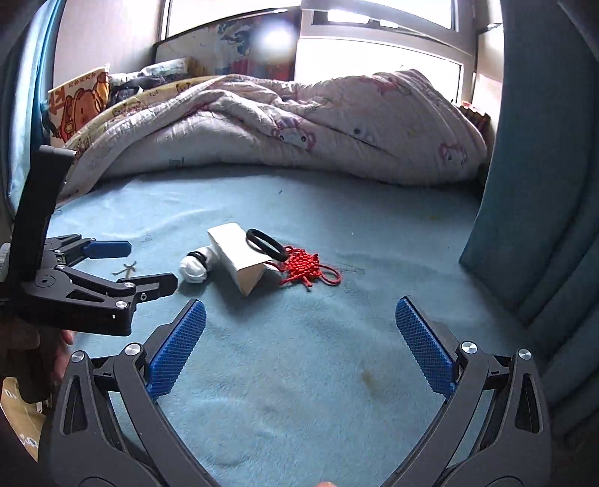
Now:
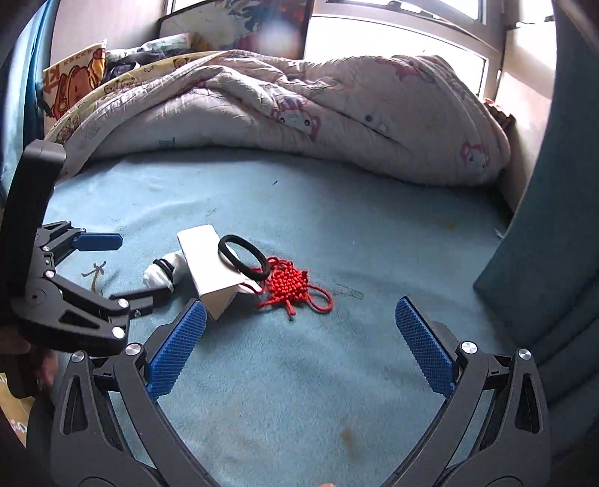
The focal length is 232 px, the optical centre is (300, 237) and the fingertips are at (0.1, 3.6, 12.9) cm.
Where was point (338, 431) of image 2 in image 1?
[359, 373]
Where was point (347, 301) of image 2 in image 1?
[353, 275]
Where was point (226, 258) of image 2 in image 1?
[254, 244]
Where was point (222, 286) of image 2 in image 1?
[253, 263]
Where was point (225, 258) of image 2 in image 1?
[253, 244]
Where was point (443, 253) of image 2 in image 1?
[431, 237]
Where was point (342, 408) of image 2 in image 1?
[359, 354]
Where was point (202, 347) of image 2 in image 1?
[236, 316]
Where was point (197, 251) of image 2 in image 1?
[228, 241]
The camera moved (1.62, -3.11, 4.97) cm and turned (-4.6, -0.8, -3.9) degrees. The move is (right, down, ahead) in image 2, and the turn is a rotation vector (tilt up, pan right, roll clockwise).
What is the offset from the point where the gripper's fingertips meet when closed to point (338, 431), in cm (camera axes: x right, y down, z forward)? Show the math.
Match in image 1: (359, 373)
Lens distortion: too large to triangulate
Depth ~ 11.2 cm
Right of the camera ~ 2.5 cm
Down from the camera ~ 12.9 cm
Offset = (right, down, depth) - fingertips = (2.5, 12.9, 11.2) - (0.1, 3.6, 12.9) = (2.4, 9.3, -1.7) cm
Between the fingers? no
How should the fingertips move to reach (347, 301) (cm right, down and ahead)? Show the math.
Match in image 1: (353, 275)
Lens distortion: small
With the camera's turn undone = (353, 275) rotated by (4.6, 0.8, 3.9) degrees = (354, 260)
Shift in y = 260 - 301 = -41 px
Pixels from centre = 260 - 237 = 23 px
Depth = (focal length * move down - pixels from centre * move ahead) / shift = (232 * (-3.11) - 23 * 4.97) / (-41) = (-721.52 - 114.31) / (-41) = -835.83 / (-41) = 20.4 cm
Right of the camera ~ 4.3 cm
Down from the camera ~ 5.8 cm
Offset = (right, down, depth) - fingertips = (4.3, 5.8, 20.4) - (0.1, 3.6, 12.9) = (4.2, 2.2, 7.5) cm
Between the fingers? no
